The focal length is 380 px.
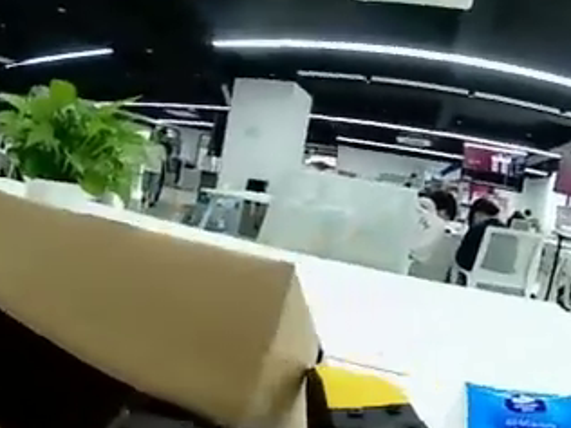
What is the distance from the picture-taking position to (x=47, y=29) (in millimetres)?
3728

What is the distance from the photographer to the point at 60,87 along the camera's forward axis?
62.2 cm

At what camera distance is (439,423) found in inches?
12.17

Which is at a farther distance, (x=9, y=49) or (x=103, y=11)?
(x=9, y=49)

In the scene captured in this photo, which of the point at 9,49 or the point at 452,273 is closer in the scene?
the point at 452,273

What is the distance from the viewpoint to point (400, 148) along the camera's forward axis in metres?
4.819

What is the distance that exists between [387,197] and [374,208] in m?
0.051

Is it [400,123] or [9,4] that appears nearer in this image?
[9,4]

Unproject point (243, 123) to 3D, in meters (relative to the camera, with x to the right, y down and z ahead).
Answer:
(-0.554, -1.197, 4.936)

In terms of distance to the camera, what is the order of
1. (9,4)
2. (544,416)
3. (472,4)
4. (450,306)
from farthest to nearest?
(9,4), (472,4), (450,306), (544,416)

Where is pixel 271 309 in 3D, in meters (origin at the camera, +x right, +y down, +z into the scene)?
(-0.003, 0.020, 0.077)

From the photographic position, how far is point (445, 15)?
8.772 ft

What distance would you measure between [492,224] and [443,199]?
55.0cm

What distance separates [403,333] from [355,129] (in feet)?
15.199

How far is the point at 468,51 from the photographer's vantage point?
3.153 meters

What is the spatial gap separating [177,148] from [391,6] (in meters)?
3.362

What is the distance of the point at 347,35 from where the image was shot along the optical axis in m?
3.433

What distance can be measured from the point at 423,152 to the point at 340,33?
2085mm

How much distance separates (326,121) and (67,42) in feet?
12.128

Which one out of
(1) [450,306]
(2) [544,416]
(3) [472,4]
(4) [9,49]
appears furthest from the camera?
(4) [9,49]

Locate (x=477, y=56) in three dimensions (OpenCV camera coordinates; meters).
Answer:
(1.939, -1.516, 3.200)

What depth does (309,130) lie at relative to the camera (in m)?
5.104

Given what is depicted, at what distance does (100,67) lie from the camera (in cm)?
460.0
